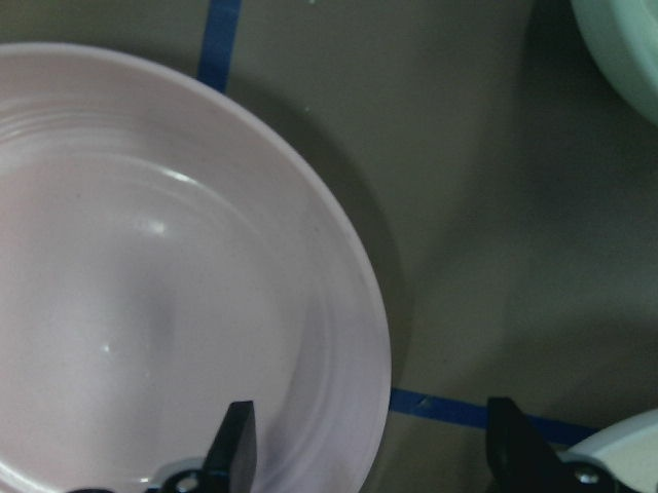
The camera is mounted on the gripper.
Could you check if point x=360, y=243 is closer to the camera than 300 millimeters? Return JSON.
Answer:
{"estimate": true}
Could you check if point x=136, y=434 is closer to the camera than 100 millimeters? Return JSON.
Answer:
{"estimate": false}
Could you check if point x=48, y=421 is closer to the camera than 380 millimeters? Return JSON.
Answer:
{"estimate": true}
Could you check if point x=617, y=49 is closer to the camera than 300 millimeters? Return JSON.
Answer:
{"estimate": true}
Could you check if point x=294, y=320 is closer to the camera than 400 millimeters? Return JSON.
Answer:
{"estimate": true}
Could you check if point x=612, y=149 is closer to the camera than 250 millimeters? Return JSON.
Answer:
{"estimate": true}
